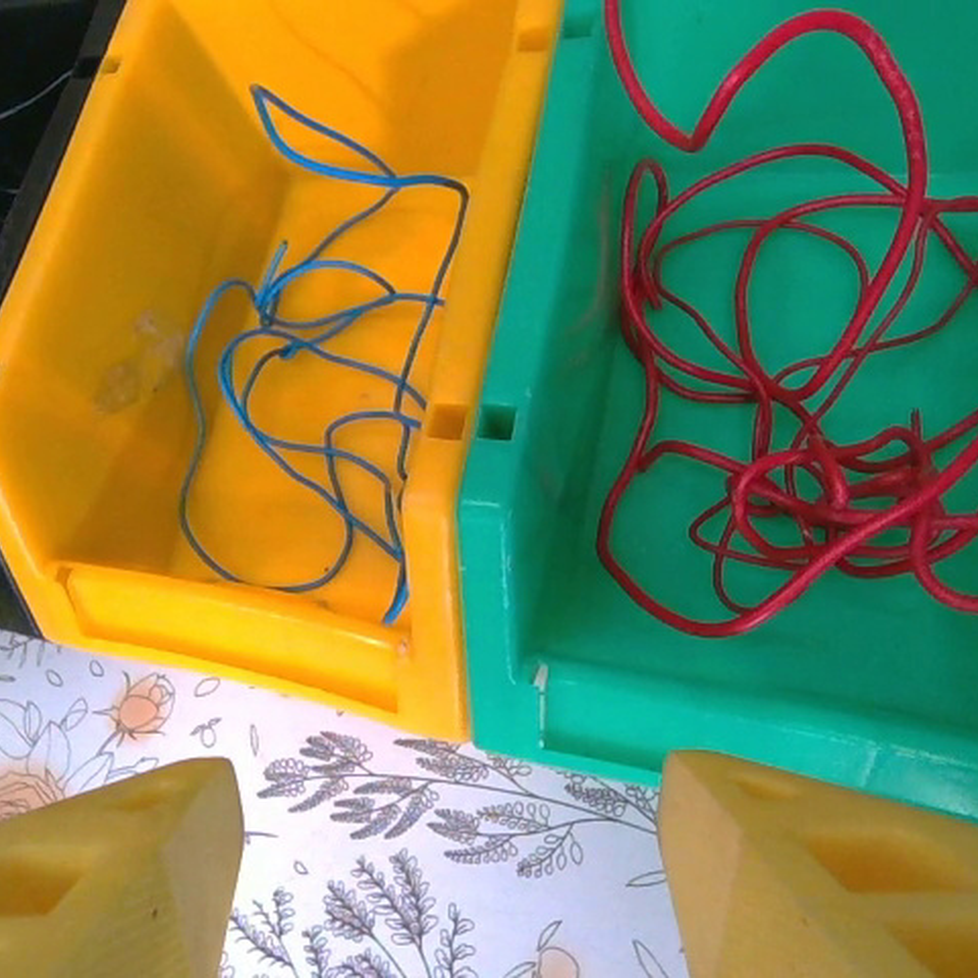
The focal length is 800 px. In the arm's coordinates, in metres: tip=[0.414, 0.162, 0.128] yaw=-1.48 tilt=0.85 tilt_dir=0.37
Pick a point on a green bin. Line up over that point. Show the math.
Green bin: pixel (701, 714)
Where the gripper would land: (580, 791)
Offset right in the picture ≈ 0.029 m
Offset up in the picture ≈ 0.013 m
Picture right, in the arm's axes = (cos(yaw), sin(yaw)) = (cos(-1.48), sin(-1.48)) = (0.091, -0.996)
Picture up, in the arm's axes = (-sin(yaw), cos(yaw)) = (0.996, 0.091)
Move = offset right × picture right + offset up × picture up = 0.029 × (0.091, -0.996) + 0.013 × (0.996, 0.091) = (0.016, -0.028) m
Target = tip + move = (0.414, 0.162) + (0.016, -0.028) = (0.430, 0.134) m
Distance to move = √(0.016² + (-0.028)²) = 0.032 m
Lined up before the move (within 0.02 m)? 0.032 ≥ 0.02, so no
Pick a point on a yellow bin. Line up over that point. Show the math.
Yellow bin: pixel (253, 610)
Where the gripper would land: (580, 791)
Offset right in the picture ≈ -0.065 m
Offset up in the picture ≈ 0.040 m
Picture right, in the arm's axes = (cos(yaw), sin(yaw)) = (cos(-1.48), sin(-1.48)) = (0.091, -0.996)
Picture up, in the arm's axes = (-sin(yaw), cos(yaw)) = (0.996, 0.091)
Move = offset right × picture right + offset up × picture up = -0.065 × (0.091, -0.996) + 0.040 × (0.996, 0.091) = (0.034, 0.068) m
Target = tip + move = (0.414, 0.162) + (0.034, 0.068) = (0.448, 0.230) m
Distance to move = √(0.034² + 0.068²) = 0.076 m
Lined up before the move (within 0.02 m)? 0.076 ≥ 0.02, so no
